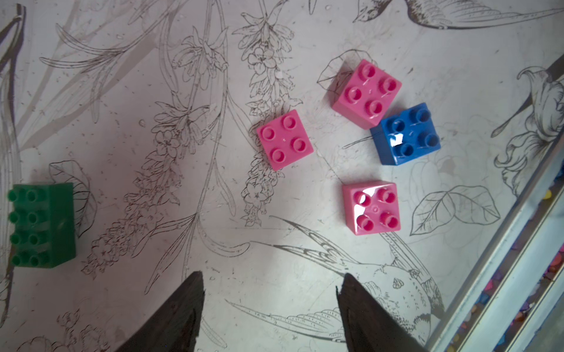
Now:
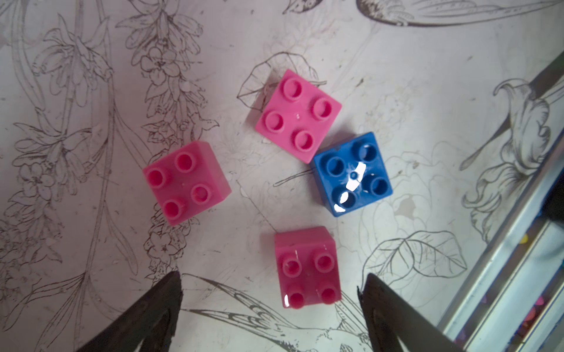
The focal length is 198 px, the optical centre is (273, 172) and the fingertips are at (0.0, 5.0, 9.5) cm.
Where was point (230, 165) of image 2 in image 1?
[310, 132]
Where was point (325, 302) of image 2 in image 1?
[390, 230]
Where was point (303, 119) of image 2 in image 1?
[373, 93]
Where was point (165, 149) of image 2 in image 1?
[262, 120]
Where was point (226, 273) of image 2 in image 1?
[303, 216]
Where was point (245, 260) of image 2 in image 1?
[318, 206]
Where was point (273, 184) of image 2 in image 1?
[342, 147]
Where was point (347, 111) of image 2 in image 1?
[402, 90]
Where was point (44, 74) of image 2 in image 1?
[179, 67]
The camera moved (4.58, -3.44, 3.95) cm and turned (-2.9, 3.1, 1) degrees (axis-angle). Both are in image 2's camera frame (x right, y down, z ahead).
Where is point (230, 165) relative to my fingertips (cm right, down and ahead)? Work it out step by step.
In image 1: (310, 132)
Lens distortion: small
With the camera's turn undone = (310, 132) rotated by (2.9, -3.1, -1) degrees = (299, 121)
Parallax in x = 299 − 230 = 69 px
Pixels from centre = 299 − 273 = 26 px
Depth = (focal length × move right − pixels from centre × move ahead) / parallax = (198 × 4.58 − 26 × 3.95) / 69 = (906.84 − 102.7) / 69 = 804.14 / 69 = 11.7 cm
Right of the camera = (x − centre x) × depth / focal length = (230 − 273) × 11.7 / 198 = -2.5 cm
Down from the camera = (y − centre y) × depth / focal length = (165 − 172) × 11.7 / 198 = -0.4 cm
From the fingertips = (right, down, depth) − fingertips = (-2.5, -0.4, 11.7) − (0.0, 5.0, 9.5) = (-2.5, -5.4, 2.2) cm
Would the fingertips close on that exact spot? no
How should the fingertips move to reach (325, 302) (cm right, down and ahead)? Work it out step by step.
In image 1: (390, 230)
Lens distortion: small
With the camera's turn undone = (390, 230) rotated by (2.9, -3.1, -1) degrees = (375, 216)
Parallax in y = 216 − 302 = -86 px
Pixels from centre = 216 − 172 = 44 px
Depth = (focal length × move down − pixels from centre × move ahead) / parallax = (198 × (-3.44) − 44 × 3.95) / (-86) = (-681.12 − 173.8) / (-86) = -854.92 / (-86) = 9.9 cm
Right of the camera ≈ 2.6 cm
Down from the camera ≈ 6.1 cm
From the fingertips = (right, down, depth) − fingertips = (2.6, 6.1, 9.9) − (0.0, 5.0, 9.5) = (2.6, 1.1, 0.4) cm
Would the fingertips close on that exact spot? maybe
